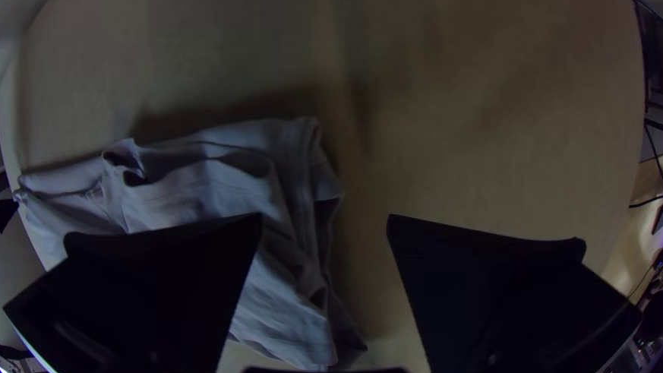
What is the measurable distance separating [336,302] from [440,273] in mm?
129

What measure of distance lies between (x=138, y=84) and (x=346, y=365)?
29.0 cm

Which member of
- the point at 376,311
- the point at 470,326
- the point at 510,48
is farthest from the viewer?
the point at 376,311

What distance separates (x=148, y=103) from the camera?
0.467 ft

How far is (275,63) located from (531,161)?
169mm

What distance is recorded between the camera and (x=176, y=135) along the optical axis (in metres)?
0.15

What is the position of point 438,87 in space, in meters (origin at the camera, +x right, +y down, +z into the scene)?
(0.057, -0.051, 0.123)

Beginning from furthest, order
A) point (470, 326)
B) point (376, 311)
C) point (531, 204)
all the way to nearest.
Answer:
point (376, 311), point (531, 204), point (470, 326)

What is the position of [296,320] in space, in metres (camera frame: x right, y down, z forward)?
(-0.020, 0.079, 0.139)

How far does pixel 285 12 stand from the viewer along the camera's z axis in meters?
0.11

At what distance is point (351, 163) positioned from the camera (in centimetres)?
14.5

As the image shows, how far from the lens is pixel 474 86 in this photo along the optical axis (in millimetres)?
120

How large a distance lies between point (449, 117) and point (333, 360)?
0.17m

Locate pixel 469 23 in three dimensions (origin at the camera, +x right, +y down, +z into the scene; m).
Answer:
(0.076, -0.085, 0.106)

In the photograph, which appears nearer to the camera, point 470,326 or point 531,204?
point 470,326

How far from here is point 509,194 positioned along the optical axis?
142mm

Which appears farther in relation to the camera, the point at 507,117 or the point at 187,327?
the point at 507,117

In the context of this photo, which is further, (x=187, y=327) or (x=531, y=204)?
(x=531, y=204)

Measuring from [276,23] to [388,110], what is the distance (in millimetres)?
77

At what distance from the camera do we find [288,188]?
12.2cm

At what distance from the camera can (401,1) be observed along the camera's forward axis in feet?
0.35

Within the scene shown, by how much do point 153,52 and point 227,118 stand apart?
0.08 metres

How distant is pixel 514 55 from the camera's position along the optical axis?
0.355 feet
